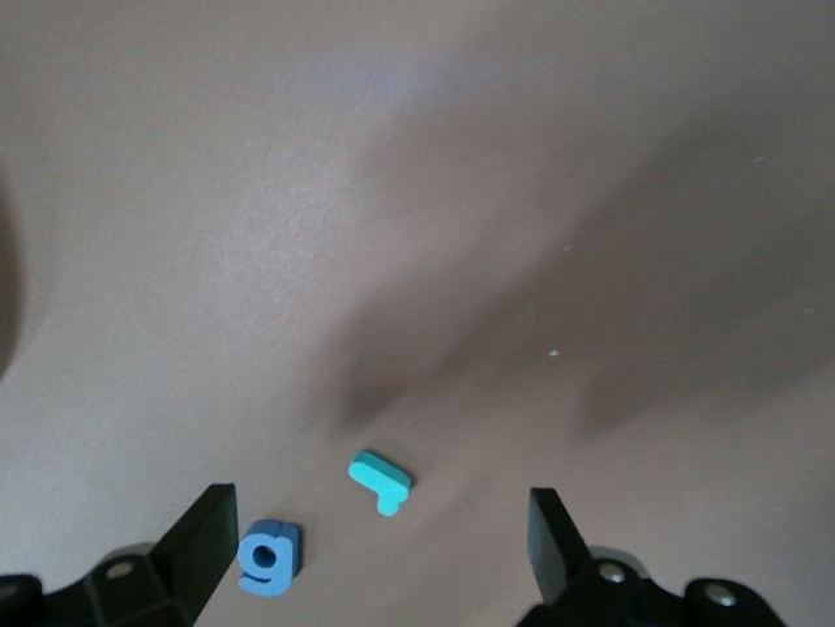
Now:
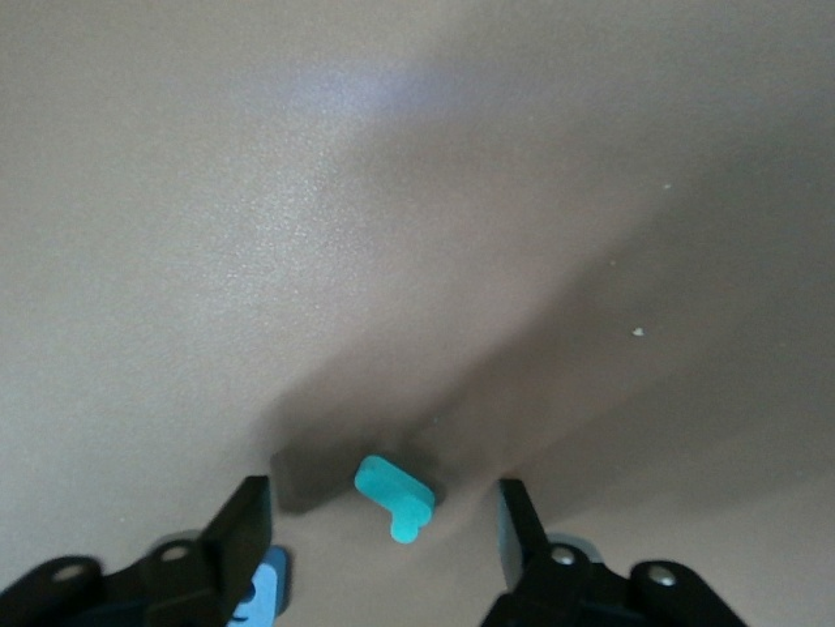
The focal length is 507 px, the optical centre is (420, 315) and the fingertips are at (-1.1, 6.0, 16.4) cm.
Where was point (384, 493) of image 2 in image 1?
[371, 479]
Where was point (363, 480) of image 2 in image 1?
[355, 470]
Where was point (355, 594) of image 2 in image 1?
[353, 557]
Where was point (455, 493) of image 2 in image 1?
[427, 475]
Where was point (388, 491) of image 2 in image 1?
[374, 478]
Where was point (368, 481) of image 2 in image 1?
[359, 471]
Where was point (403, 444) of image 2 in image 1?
[386, 440]
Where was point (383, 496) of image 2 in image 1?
[371, 481]
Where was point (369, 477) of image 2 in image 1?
[360, 468]
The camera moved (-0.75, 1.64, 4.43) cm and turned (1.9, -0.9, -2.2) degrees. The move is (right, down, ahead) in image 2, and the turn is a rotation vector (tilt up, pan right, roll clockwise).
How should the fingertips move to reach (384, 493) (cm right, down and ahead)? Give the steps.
In image 1: (371, 479)
Lens distortion: small
Without the rotation = (371, 479) rotated by (-1.9, 0.9, 2.2) degrees = (372, 496)
Shift in x = 372 − 384 = -12 px
Pixels from centre = 372 − 420 = -48 px
Depth = (focal length × move right − pixels from centre × move ahead) ÷ shift = (507 × (-0.75) − (-48) × 4.43) ÷ (-12) = (-380.25 − (-212.64)) ÷ (-12) = -167.61 ÷ (-12) = 14.0 cm
Right of the camera = (x − centre x) × depth ÷ focal length = (384 − 420) × 14.0 ÷ 507 = -1.0 cm
Down from the camera = (y − centre y) × depth ÷ focal length = (493 − 315) × 14.0 ÷ 507 = 4.9 cm
From the fingertips = (right, down, depth) − fingertips = (-1.0, 4.9, 14.0) − (-1.1, 6.0, 16.4) = (0.1, -1.1, -2.4) cm
Between the fingers? maybe
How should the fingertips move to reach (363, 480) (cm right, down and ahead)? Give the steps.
In image 1: (355, 470)
Lens distortion: small
Without the rotation = (355, 470) rotated by (-1.9, 0.9, 2.2) degrees = (356, 486)
Shift in x = 356 − 363 = -7 px, too small to triangulate
Estimated depth ≈ 14.5 cm
Right of the camera = (x − centre x) × depth ÷ focal length = (363 − 420) × 14.5 ÷ 507 = -1.6 cm
Down from the camera = (y − centre y) × depth ÷ focal length = (480 − 315) × 14.5 ÷ 507 = 4.7 cm
From the fingertips = (right, down, depth) − fingertips = (-1.6, 4.7, 14.5) − (-1.1, 6.0, 16.4) = (-0.5, -1.3, -1.9) cm
Between the fingers? maybe
